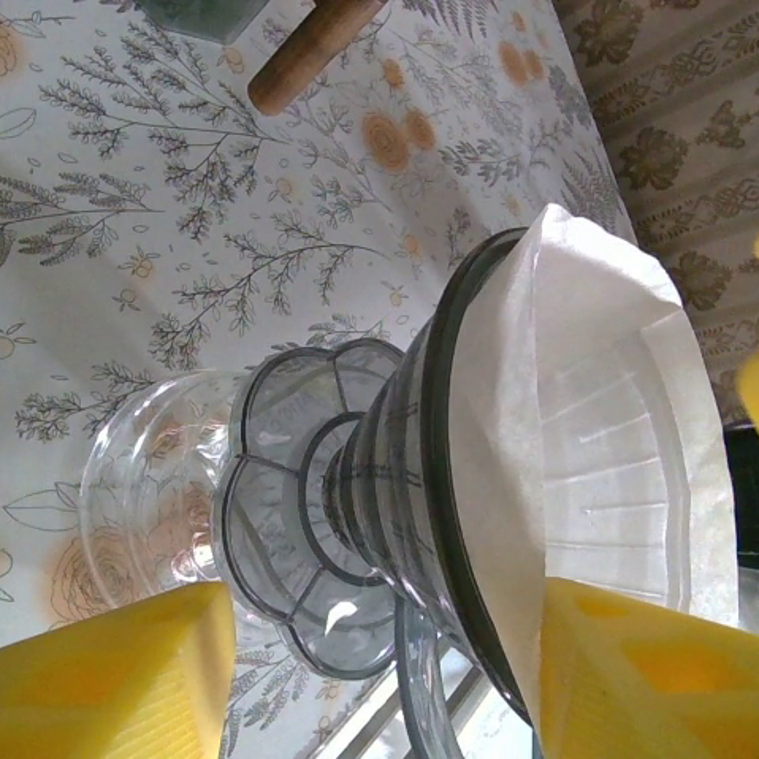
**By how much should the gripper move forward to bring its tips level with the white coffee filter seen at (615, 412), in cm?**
7.3 centimeters forward.

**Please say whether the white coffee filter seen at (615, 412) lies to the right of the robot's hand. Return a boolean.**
true

